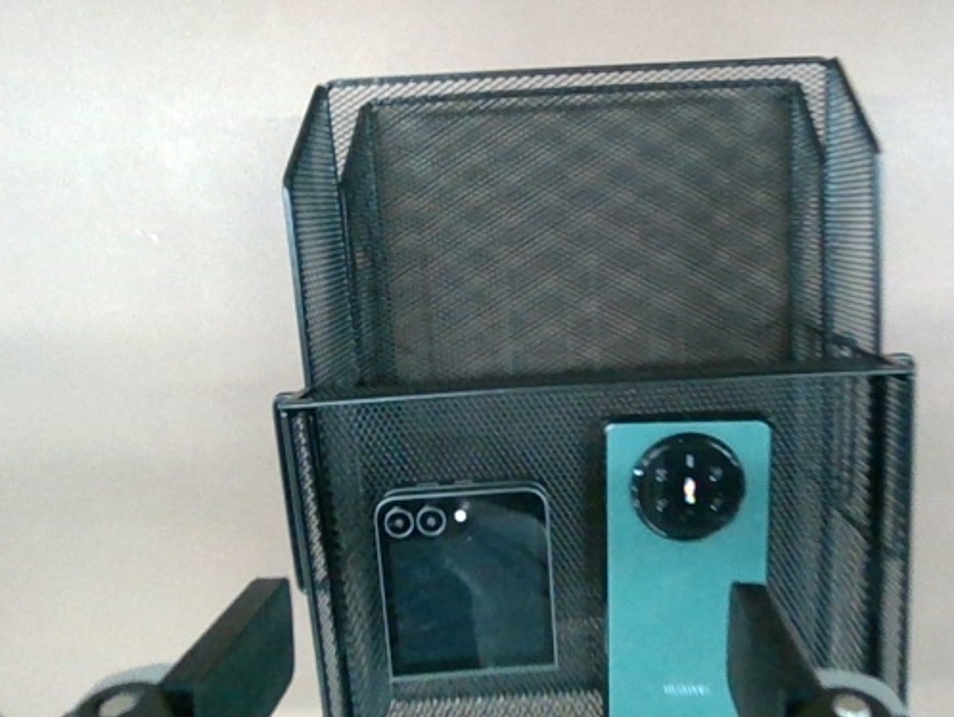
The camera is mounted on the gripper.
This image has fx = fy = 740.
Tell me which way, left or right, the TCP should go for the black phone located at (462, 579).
Left, that's it.

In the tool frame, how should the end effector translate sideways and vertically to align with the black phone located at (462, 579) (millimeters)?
To line the gripper up with the black phone located at (462, 579) in its own frame, it should move 31 mm to the left and 61 mm down.

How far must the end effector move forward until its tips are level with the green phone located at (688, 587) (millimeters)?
Close to 143 mm.

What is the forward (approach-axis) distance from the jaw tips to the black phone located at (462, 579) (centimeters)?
14.1 cm more.

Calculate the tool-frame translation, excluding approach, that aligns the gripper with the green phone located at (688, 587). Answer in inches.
The gripper should go 2.5 in to the right and 2.6 in down.

